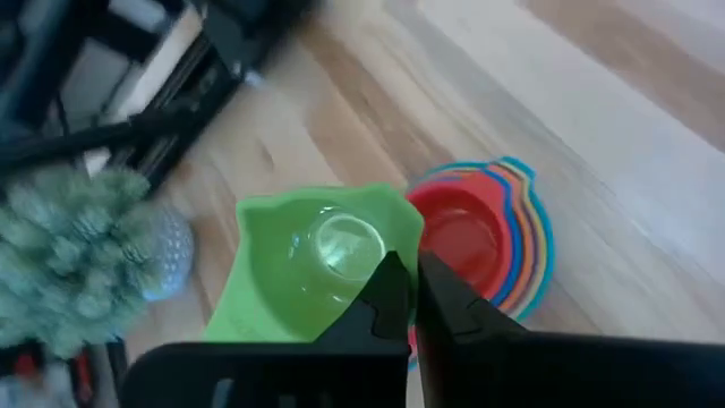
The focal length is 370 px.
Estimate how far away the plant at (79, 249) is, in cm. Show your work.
Real size ≈ 14.6 cm
Edges: (79, 172), (79, 347)
Size in pixels = 347 - 172 = 175 px
Depth = focal length * real size / size in pixels = 370 * 14.6 / 175 = 30.9 cm
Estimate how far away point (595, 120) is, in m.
0.207
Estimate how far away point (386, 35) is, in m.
0.294
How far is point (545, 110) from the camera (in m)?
0.222
